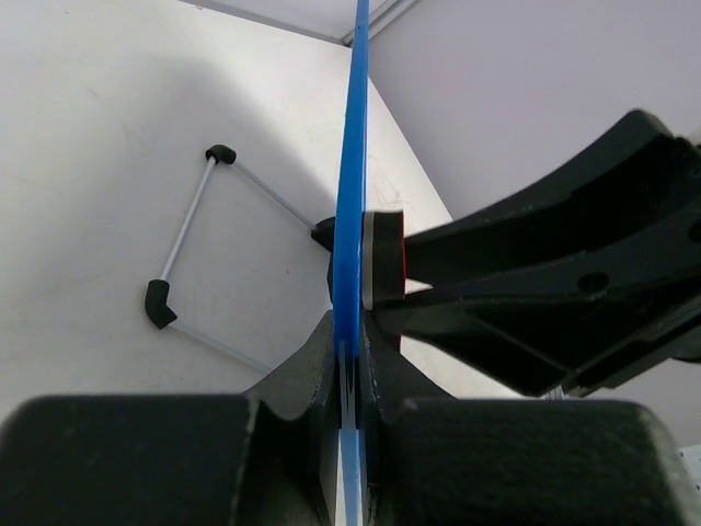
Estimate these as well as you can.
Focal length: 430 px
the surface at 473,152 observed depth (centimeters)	78.4
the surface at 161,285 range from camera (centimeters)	23.1
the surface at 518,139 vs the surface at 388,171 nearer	surface at 388,171
